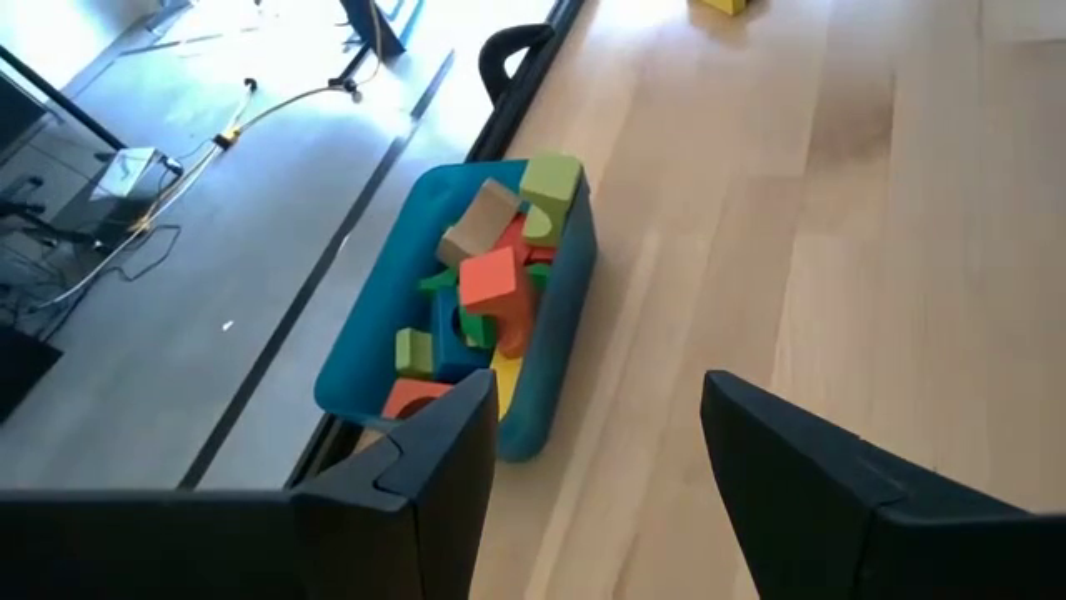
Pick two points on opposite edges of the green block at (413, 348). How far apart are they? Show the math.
Real size ≈ 3.1 cm
Endpoints: (413, 329), (413, 377)
Size in the image = 377 - 329 = 48 px
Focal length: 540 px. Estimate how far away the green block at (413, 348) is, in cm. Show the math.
Depth = focal length · real size / size in the image = 540 · 3.1 / 48 = 34.9 cm
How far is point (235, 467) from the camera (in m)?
1.544
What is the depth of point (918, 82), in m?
0.362
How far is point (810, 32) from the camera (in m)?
0.426
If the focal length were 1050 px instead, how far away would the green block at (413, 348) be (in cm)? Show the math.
Depth = focal length · real size / size in the image = 1050 · 3.1 / 48 = 67.8 cm
